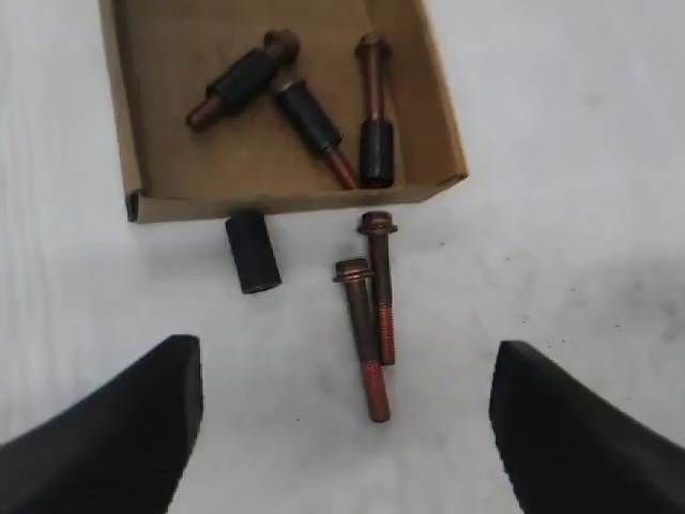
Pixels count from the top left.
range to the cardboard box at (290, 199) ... 8.9 inches
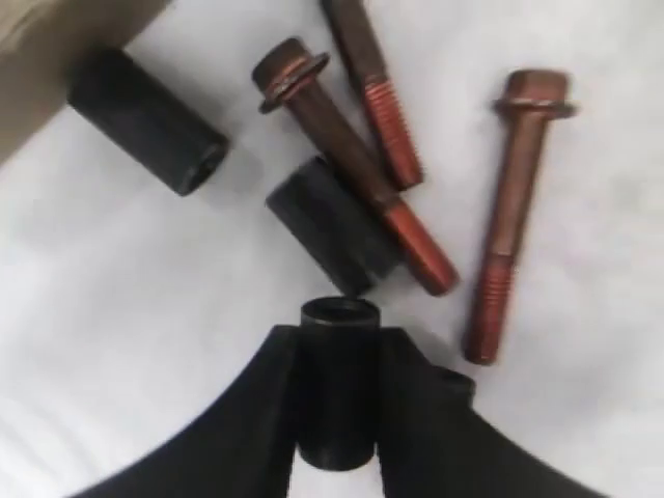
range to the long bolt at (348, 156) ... 4.9 inches
